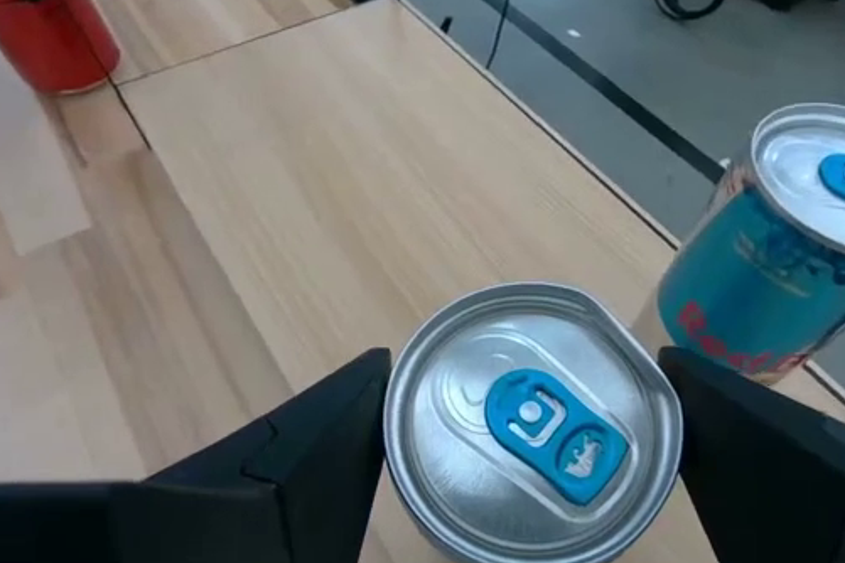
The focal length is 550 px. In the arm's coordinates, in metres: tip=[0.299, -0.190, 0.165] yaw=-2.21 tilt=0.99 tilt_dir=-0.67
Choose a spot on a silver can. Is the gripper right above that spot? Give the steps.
Silver can: pixel (532, 427)
Spot straight below the gripper: (533, 366)
Offset right in the image ≈ -0.003 m
Offset up in the image ≈ -0.016 m
Image right, in the arm's axes = (cos(yaw), sin(yaw)) = (cos(-2.21), sin(-2.21)) = (-0.597, -0.803)
Image up, in the arm's axes = (-sin(yaw), cos(yaw)) = (0.803, -0.597)
Move = offset right * image right + offset up * image up = -0.003 * (-0.597, -0.803) + (-0.016) * (0.803, -0.597) = (-0.011, 0.012) m
Target = tip + move = (0.299, -0.190) + (-0.011, 0.012) = (0.288, -0.178) m
Length of the move = sqrt((-0.011)^2 + 0.012^2) = 0.016 m
Lined up (within 0.02 m)? 0.016 < 0.02, so yes
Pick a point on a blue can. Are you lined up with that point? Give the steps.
Blue can: pixel (813, 246)
Spot straight below the gripper: (533, 366)
Offset right in the image ≈ 0.070 m
Offset up in the image ≈ 0.035 m
Image right, in the arm's axes = (cos(yaw), sin(yaw)) = (cos(-2.21), sin(-2.21)) = (-0.597, -0.803)
Image up, in the arm's axes = (-sin(yaw), cos(yaw)) = (0.803, -0.597)
Move = offset right * image right + offset up * image up = 0.070 * (-0.597, -0.803) + 0.035 * (0.803, -0.597) = (-0.014, -0.077) m
Target = tip + move = (0.299, -0.190) + (-0.014, -0.077) = (0.285, -0.267) m
Length of the move = sqrt((-0.014)^2 + (-0.077)^2) = 0.078 m
Lined up (within 0.02 m)? 0.078 >= 0.02, so no
